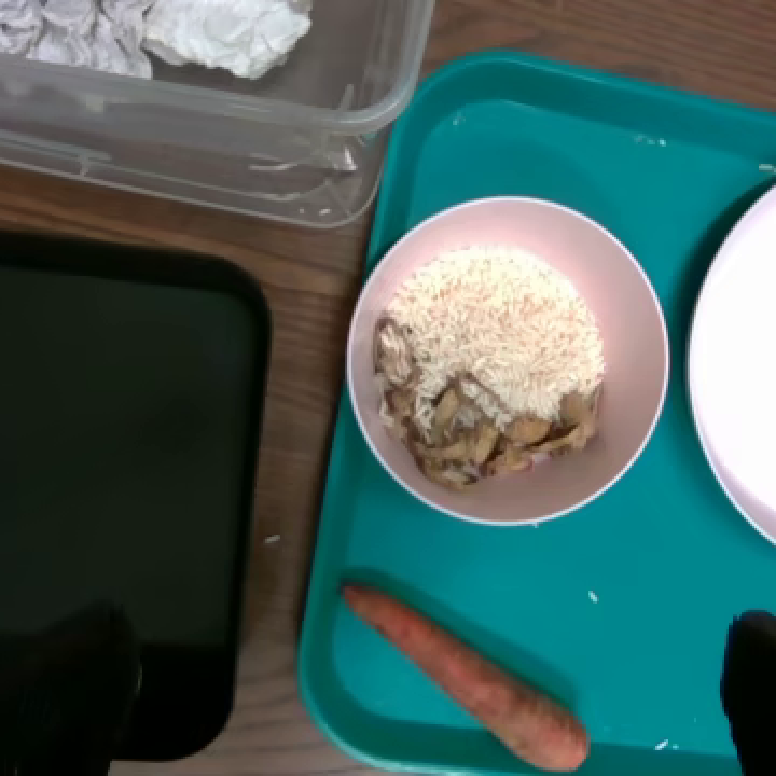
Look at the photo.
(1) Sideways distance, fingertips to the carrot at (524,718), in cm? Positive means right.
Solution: +3.8
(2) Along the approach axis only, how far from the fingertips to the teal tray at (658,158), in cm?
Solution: 25.2
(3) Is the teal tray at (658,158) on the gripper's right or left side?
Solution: right
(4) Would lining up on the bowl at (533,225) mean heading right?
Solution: Yes
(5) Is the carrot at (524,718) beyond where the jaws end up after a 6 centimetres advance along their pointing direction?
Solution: Yes
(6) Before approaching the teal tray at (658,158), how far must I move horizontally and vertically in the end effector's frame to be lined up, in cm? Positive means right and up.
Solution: +9.9, +2.8
